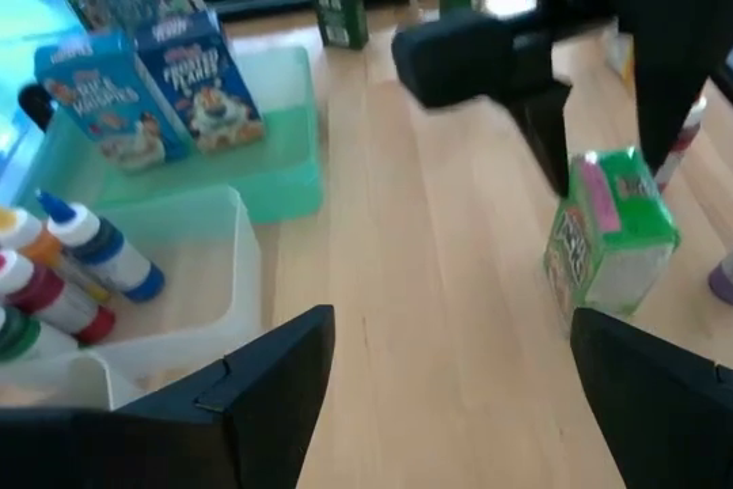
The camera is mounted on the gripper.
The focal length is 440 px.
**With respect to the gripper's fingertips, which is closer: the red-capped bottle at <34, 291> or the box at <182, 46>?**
The red-capped bottle.

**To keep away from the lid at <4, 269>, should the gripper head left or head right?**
Right.

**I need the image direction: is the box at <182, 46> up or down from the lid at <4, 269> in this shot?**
Up.

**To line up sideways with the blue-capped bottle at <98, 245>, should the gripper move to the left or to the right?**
Left.

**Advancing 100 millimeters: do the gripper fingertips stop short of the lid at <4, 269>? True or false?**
True.

